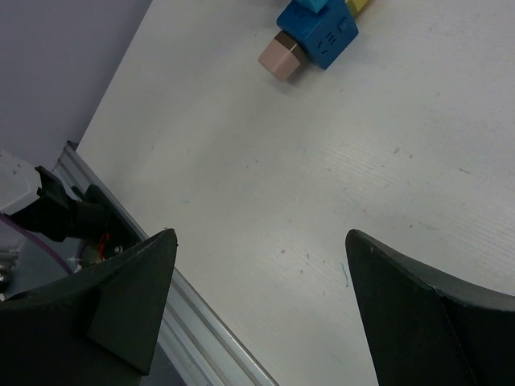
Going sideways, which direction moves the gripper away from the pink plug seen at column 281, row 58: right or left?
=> Left
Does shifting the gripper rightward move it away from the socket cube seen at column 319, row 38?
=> No
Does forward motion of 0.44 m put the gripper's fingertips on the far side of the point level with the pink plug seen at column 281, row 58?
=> Yes
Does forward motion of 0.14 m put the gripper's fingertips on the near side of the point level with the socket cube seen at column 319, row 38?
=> Yes
